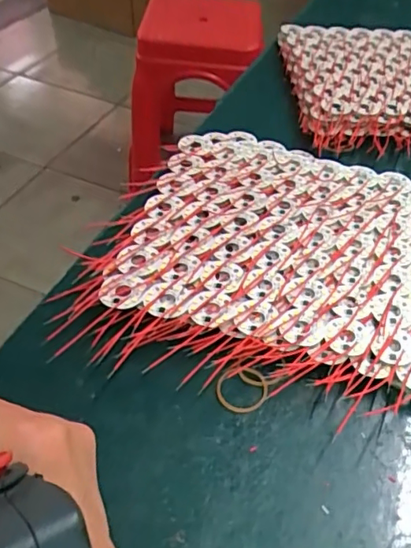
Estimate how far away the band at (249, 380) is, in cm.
33.9
